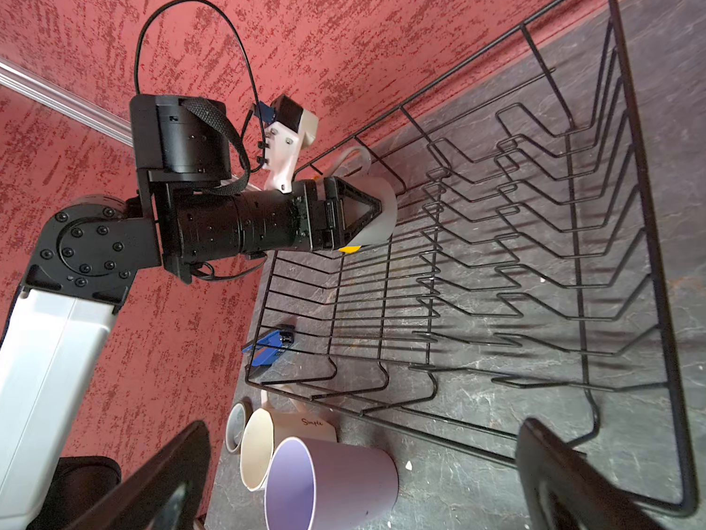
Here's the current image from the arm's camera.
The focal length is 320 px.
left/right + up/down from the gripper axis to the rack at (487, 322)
right: 142 millimeters, down: 122 millimeters
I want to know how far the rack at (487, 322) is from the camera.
340 millimeters
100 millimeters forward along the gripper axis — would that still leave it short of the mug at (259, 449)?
yes
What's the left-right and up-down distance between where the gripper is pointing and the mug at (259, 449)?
left: 129 millimeters, down: 314 millimeters
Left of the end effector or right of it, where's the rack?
right
